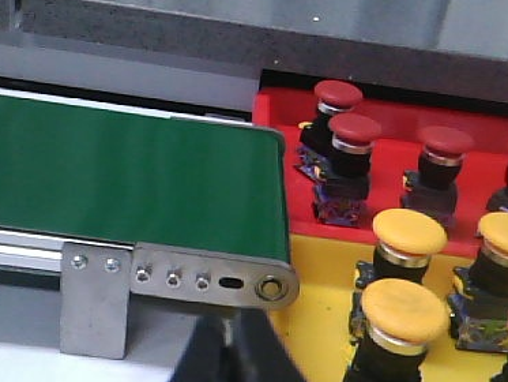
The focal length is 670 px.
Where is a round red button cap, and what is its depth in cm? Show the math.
Pixel: (337, 93)
Edges: (315, 86), (360, 101)
Apparent span = √((360 − 315)² + (101 − 86)²) = 47 px
Physical span ≈ 3.6 cm
Distance from the camera = focal length × physical span / apparent span = 670 × 3.6 / 47 = 51.3 cm
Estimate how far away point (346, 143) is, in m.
0.456
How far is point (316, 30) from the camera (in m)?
0.598
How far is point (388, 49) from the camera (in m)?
0.589
